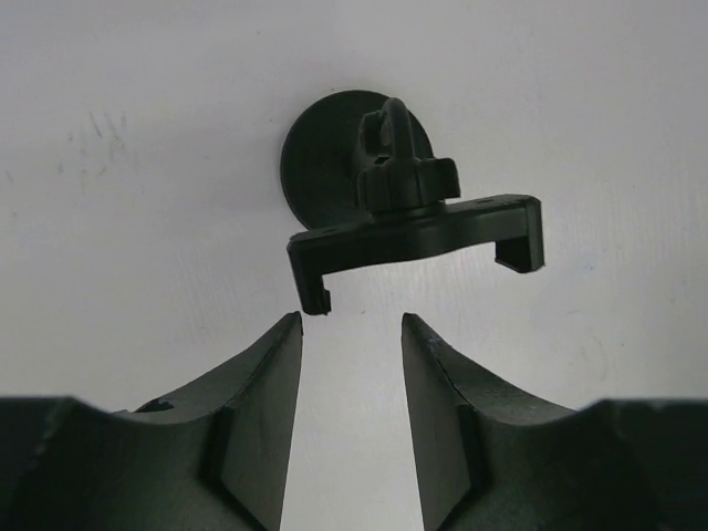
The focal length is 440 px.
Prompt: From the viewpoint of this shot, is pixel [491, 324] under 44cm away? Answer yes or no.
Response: yes

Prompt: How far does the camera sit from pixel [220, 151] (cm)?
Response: approx. 31.5cm

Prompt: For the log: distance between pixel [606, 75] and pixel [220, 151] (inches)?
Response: approx. 11.6in

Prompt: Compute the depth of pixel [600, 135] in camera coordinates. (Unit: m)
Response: approx. 0.331m

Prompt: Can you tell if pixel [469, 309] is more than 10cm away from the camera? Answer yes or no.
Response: yes

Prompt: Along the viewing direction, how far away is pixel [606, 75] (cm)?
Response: approx. 32.6cm

